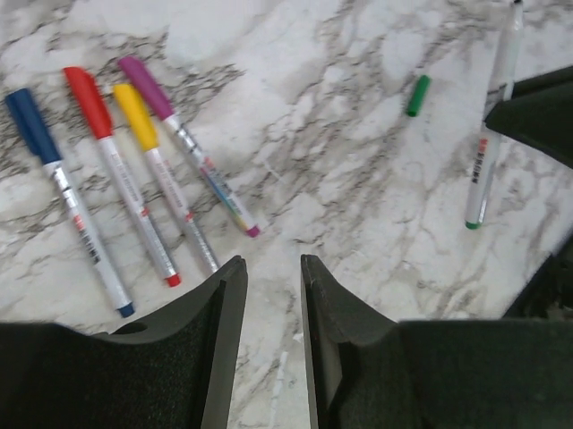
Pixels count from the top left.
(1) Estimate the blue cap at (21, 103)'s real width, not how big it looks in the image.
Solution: Roughly 0.013 m.
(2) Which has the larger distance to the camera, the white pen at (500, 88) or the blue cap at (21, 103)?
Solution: The blue cap.
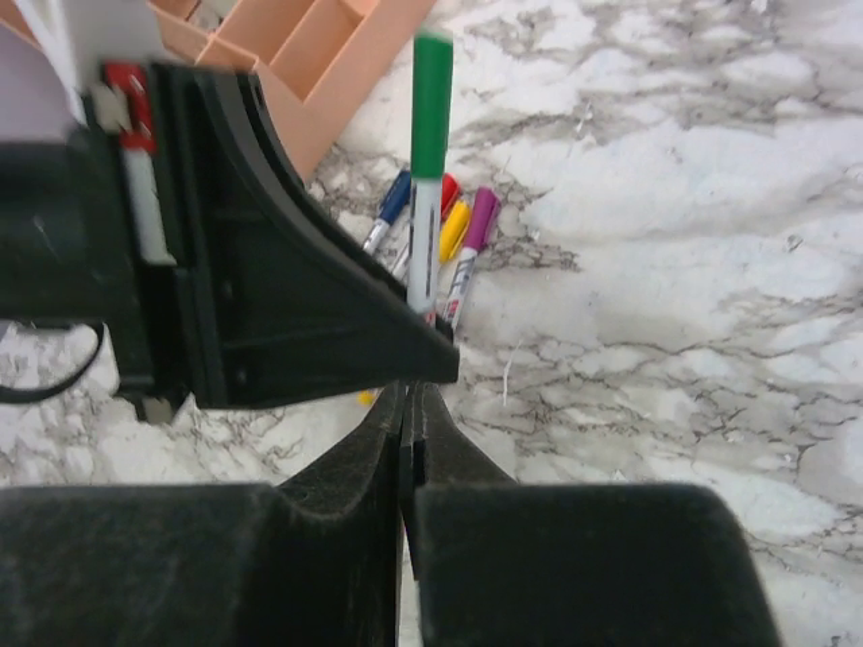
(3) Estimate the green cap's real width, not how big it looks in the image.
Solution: Roughly 0.011 m.
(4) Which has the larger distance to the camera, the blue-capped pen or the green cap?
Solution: The blue-capped pen.
